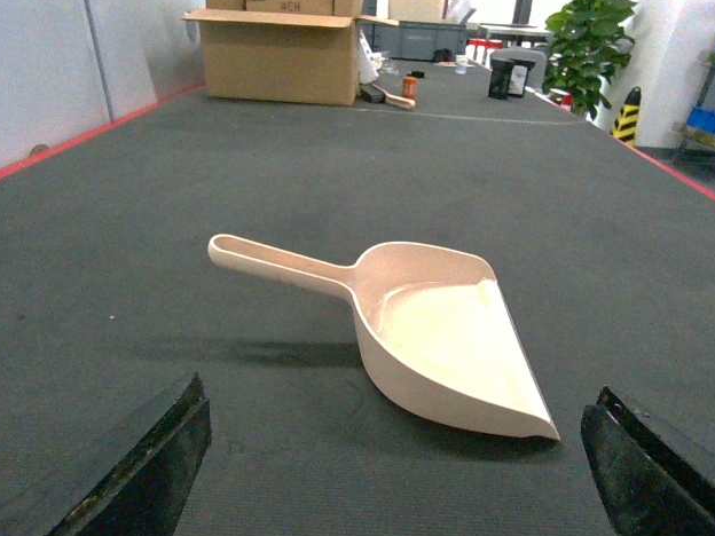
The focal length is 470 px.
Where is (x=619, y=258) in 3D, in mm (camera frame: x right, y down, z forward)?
(346, -13, 599)

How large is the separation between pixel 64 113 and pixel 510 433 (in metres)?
1.087

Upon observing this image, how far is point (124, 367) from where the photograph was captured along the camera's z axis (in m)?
0.392

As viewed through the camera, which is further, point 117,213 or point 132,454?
point 117,213

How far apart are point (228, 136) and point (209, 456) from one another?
99.5 centimetres

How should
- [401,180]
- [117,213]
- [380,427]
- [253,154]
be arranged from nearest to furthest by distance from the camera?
[380,427] → [117,213] → [401,180] → [253,154]

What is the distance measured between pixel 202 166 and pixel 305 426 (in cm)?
72.9

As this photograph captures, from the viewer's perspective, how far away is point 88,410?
0.347 meters

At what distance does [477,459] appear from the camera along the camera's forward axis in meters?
0.318

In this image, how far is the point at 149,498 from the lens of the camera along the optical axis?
7.7 cm

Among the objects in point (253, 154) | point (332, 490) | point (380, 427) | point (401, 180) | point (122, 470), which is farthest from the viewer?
point (253, 154)

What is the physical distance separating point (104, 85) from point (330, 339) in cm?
103.3

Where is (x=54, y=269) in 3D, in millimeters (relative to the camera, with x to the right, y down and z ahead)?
(-350, 2, 538)

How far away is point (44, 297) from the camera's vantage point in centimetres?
48.5

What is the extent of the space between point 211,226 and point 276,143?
0.516 metres

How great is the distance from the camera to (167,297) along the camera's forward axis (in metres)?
0.490

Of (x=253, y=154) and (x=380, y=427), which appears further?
(x=253, y=154)

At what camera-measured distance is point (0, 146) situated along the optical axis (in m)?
0.839

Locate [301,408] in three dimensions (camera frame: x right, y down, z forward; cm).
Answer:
(-4.3, 11.0, 35.9)

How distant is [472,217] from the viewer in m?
0.721

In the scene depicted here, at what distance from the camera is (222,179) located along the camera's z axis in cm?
86.0

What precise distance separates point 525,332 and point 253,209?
460mm
